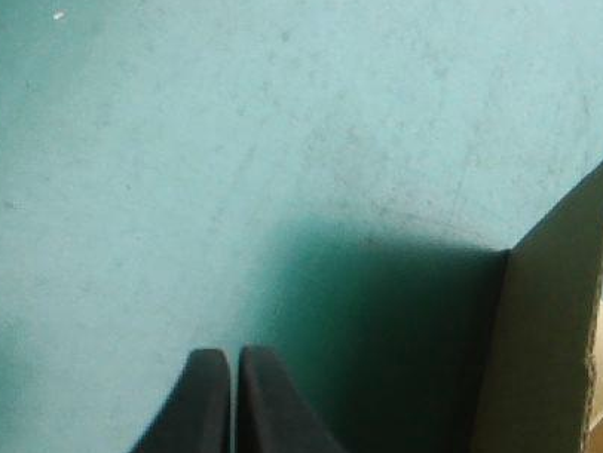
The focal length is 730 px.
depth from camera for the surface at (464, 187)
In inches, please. 12.3 inches
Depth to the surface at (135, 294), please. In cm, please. 22.1 centimeters
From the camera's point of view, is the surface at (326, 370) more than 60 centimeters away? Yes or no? No
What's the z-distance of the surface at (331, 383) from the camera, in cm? 25.8 centimeters
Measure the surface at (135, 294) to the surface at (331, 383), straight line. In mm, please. 79 millimeters
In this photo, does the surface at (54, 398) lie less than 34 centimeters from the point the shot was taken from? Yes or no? Yes
